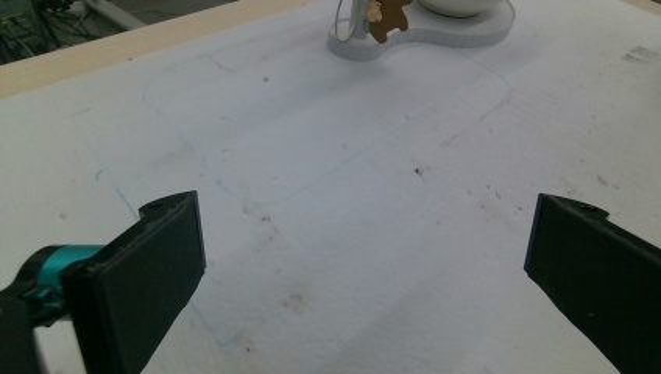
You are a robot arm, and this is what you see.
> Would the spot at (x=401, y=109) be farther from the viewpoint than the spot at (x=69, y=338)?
Yes.
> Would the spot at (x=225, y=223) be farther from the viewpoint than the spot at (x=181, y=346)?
Yes.
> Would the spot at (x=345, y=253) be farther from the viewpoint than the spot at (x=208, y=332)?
Yes.
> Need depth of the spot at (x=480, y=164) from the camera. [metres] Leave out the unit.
0.259
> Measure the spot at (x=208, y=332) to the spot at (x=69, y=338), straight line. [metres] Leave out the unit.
0.066
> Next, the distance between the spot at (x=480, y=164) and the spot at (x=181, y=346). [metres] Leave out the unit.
0.231
